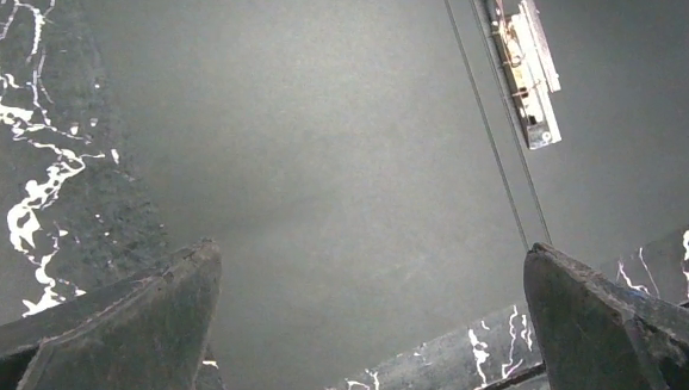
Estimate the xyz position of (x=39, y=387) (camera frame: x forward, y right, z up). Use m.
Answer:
(0.074, -0.042, -0.027)

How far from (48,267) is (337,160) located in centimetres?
19.1

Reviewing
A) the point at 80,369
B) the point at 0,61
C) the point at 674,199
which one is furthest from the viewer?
the point at 674,199

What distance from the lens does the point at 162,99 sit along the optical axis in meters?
0.336

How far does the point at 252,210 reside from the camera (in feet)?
1.133

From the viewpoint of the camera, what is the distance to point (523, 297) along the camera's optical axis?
0.381 m

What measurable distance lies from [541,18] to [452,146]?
12.4 centimetres

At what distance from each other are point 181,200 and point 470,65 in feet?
0.729

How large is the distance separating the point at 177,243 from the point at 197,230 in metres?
0.015

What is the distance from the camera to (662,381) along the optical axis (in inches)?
2.95

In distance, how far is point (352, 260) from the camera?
357 mm

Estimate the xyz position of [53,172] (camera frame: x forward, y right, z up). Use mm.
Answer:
(326, -178, 14)

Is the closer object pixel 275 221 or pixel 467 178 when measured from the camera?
pixel 275 221

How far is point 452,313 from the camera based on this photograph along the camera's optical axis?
0.371 m

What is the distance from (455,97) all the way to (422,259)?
0.119 meters

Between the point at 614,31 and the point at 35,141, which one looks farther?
the point at 614,31

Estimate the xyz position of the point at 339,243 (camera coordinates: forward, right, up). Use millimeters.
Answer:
(355, -3, -33)

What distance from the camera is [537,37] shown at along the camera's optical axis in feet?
1.168

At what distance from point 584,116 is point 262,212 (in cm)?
25.5

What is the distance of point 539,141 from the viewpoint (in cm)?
38.0

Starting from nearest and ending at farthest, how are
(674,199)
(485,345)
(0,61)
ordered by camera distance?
(0,61) < (485,345) < (674,199)

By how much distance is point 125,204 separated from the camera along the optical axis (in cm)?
33.3

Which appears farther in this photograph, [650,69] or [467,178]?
[650,69]
